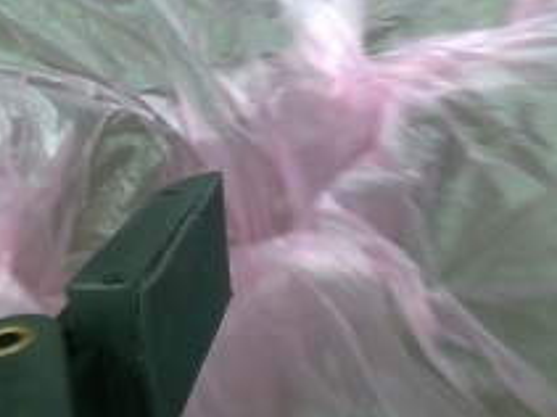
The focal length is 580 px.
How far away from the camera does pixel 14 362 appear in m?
0.063

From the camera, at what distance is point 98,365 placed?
69 mm

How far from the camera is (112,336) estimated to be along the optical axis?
0.069 m

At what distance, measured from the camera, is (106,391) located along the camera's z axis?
7.1cm

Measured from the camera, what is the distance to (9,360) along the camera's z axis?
64 millimetres

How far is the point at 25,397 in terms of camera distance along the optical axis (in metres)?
0.058
